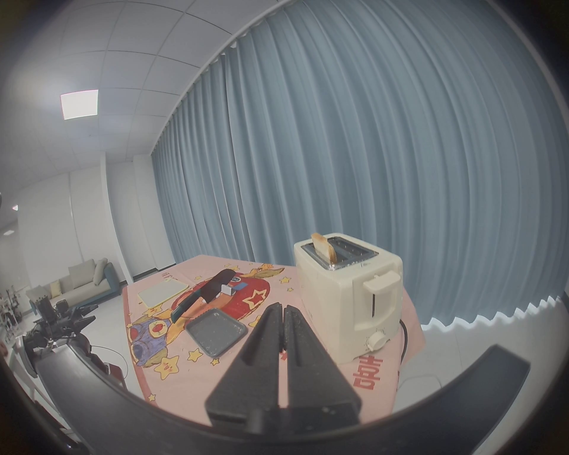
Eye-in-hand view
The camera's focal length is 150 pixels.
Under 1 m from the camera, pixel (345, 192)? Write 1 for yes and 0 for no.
1
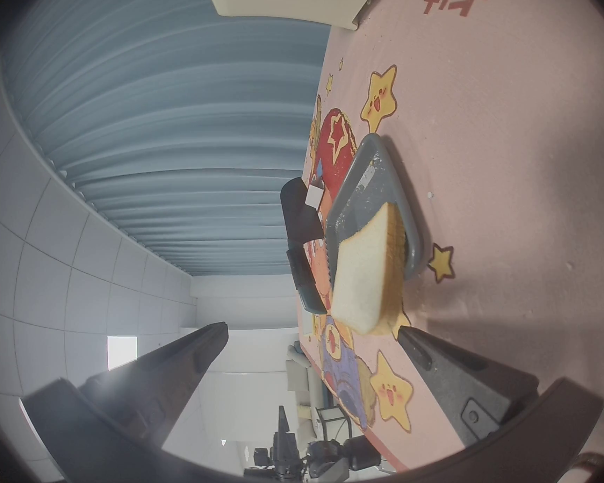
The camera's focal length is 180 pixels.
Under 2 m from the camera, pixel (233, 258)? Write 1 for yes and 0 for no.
0
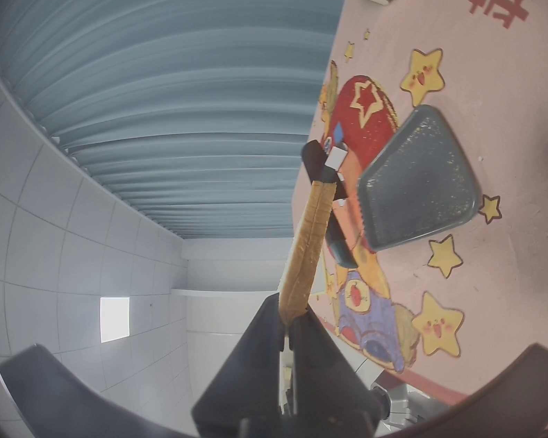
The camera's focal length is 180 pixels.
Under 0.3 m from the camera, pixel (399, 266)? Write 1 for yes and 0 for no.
1
